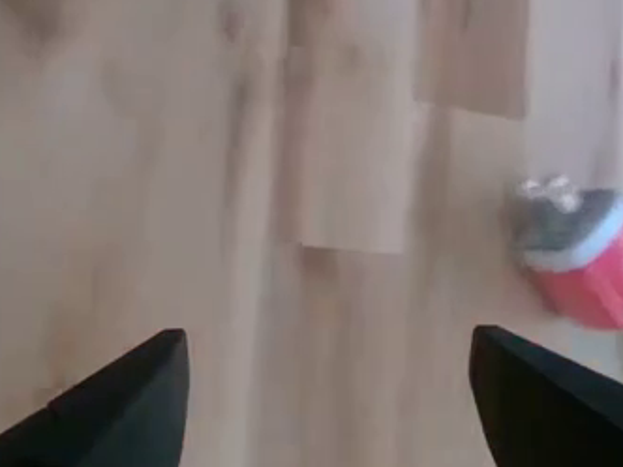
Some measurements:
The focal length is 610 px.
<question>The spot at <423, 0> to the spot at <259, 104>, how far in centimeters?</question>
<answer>about 6.7 centimeters</answer>
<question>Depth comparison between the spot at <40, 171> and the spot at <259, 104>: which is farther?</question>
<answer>the spot at <259, 104></answer>
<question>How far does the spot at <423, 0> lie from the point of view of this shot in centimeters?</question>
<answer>about 19.3 centimeters</answer>
